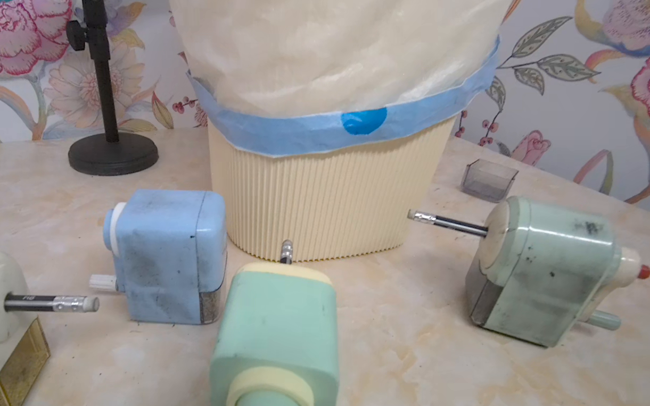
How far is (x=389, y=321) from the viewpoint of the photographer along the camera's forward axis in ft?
0.91

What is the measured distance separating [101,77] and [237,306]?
0.39 metres

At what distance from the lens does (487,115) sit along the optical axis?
78.7 cm

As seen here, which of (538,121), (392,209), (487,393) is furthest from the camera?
(538,121)

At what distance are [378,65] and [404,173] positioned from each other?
0.317 feet

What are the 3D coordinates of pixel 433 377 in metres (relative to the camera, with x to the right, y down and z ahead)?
(0.068, 0.107, 0.240)

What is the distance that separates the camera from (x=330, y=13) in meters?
0.22

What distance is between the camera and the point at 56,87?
0.46 m

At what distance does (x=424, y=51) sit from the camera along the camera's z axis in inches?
9.98

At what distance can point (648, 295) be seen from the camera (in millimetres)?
369

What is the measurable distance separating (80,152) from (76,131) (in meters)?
0.11

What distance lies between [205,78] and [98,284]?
0.17 m

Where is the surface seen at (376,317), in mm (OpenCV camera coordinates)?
(37, 82, 277)

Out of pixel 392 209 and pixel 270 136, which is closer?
pixel 270 136

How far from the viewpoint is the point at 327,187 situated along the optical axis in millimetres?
288

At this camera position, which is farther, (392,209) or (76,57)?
(76,57)

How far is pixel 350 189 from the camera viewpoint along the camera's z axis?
0.982ft

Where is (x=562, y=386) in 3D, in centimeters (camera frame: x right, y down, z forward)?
(15.2, 11.3, 25.6)

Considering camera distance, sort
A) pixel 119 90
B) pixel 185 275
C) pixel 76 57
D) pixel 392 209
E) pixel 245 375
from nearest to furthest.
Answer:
pixel 245 375
pixel 185 275
pixel 392 209
pixel 76 57
pixel 119 90

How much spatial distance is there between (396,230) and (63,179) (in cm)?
37.6

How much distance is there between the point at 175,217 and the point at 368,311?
0.16 meters

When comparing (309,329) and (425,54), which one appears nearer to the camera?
(309,329)

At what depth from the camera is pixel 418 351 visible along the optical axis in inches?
10.09
